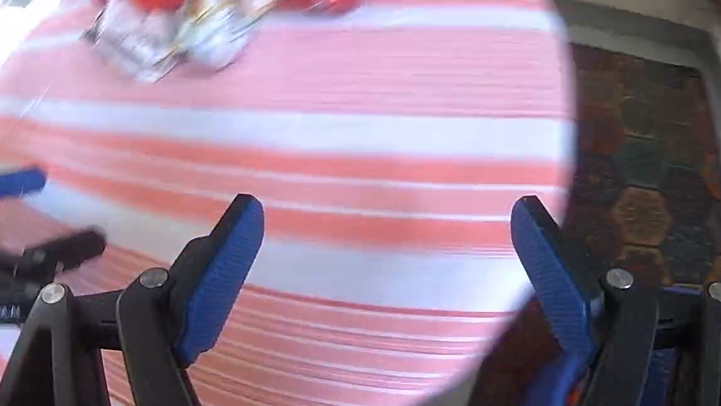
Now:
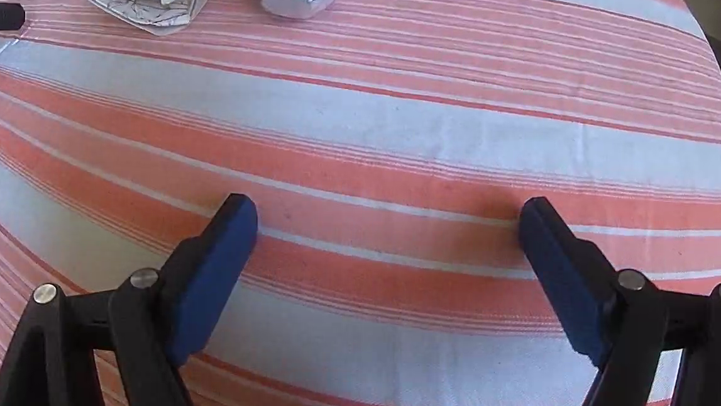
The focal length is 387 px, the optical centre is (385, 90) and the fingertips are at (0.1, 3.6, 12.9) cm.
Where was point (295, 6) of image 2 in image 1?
[209, 63]
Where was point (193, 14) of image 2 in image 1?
[158, 68]
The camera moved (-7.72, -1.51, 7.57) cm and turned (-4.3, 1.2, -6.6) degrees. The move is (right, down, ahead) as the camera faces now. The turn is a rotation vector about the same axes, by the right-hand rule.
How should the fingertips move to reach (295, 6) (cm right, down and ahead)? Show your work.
In image 1: (209, 63)
Lens distortion: too large to triangulate
Depth by eye: about 14.4 cm
Right of the camera: about -3.5 cm
Down from the camera: about -3.2 cm
Offset = (right, down, depth) - fingertips = (-3.5, -3.2, 14.4) - (0.1, 3.6, 12.9) = (-3.6, -6.8, 1.5) cm
Is that point where the fingertips would close? no
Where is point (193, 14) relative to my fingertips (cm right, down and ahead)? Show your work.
In image 1: (158, 68)
Lens distortion: too large to triangulate
Depth by eye: about 16.6 cm
Right of the camera: about -9.2 cm
Down from the camera: about -3.7 cm
Offset = (right, down, depth) - fingertips = (-9.2, -3.7, 16.6) - (0.1, 3.6, 12.9) = (-9.3, -7.3, 3.7) cm
Is that point where the fingertips would close? no
